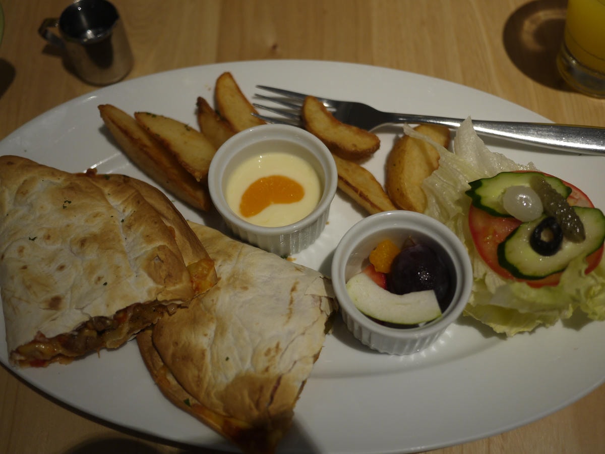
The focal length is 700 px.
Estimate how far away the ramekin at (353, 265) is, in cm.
35.3
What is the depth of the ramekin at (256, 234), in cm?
38.1
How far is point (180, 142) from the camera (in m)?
0.387
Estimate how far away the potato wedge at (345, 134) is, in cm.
39.6
